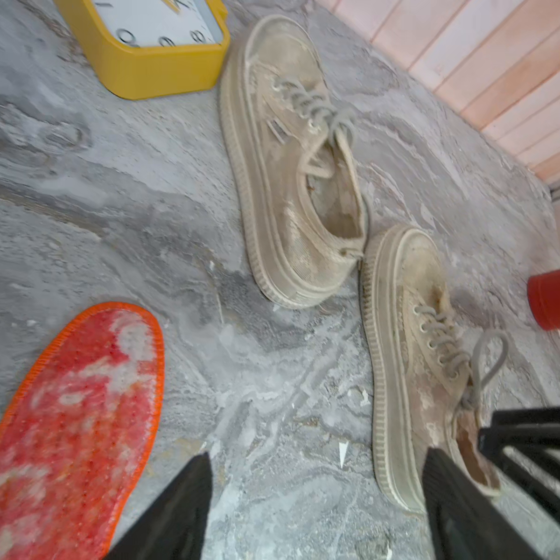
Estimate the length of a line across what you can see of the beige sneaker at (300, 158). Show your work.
Actual size ≈ 9.8 cm
Endpoints: (234, 172), (350, 148)
Size in pixels = sqrt((350 - 234)^2 + (172 - 148)^2) = 118 px
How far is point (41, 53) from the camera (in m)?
0.215
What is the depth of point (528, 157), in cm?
65.4
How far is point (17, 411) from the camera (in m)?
0.166
